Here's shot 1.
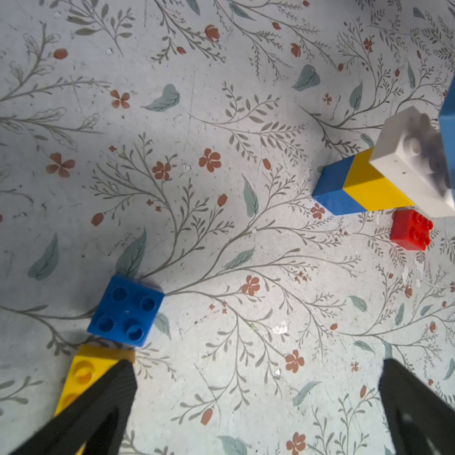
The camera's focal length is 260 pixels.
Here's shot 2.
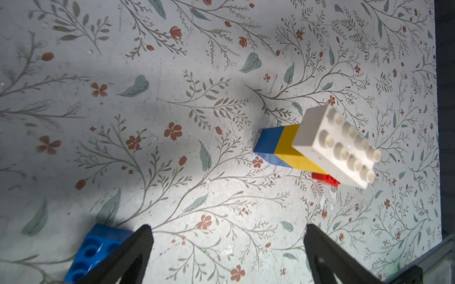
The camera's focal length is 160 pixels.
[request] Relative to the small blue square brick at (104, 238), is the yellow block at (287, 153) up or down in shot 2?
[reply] up
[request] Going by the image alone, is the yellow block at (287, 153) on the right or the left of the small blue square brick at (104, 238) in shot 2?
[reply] right
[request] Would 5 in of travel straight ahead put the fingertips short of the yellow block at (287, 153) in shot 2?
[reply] no
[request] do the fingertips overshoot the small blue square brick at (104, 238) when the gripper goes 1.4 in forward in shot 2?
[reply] yes
